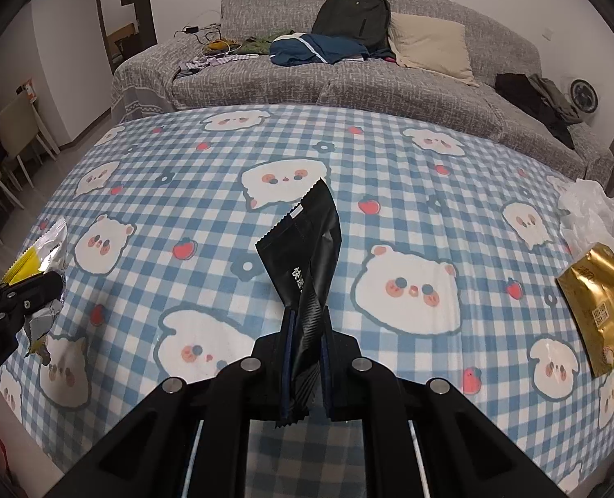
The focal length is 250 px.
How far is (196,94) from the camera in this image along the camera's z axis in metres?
0.747

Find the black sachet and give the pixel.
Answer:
[308, 266]

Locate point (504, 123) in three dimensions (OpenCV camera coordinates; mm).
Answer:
(744, -480, 643)

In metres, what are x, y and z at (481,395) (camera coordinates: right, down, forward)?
(0.141, 0.118, 0.142)

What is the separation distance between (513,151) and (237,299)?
57.1 centimetres

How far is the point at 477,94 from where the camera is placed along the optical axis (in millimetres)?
742

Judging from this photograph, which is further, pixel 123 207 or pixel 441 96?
pixel 441 96

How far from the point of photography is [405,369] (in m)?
0.162

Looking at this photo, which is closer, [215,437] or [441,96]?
[215,437]

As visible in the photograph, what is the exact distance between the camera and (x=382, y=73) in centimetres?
70.5

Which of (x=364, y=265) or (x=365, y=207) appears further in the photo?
(x=365, y=207)

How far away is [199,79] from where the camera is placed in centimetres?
72.0

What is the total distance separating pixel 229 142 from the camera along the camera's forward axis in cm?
32.7

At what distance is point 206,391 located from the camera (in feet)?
0.215

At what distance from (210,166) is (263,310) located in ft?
0.679

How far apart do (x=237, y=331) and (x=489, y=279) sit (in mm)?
238

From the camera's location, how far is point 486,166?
31.6 cm

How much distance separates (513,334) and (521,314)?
0.028 m
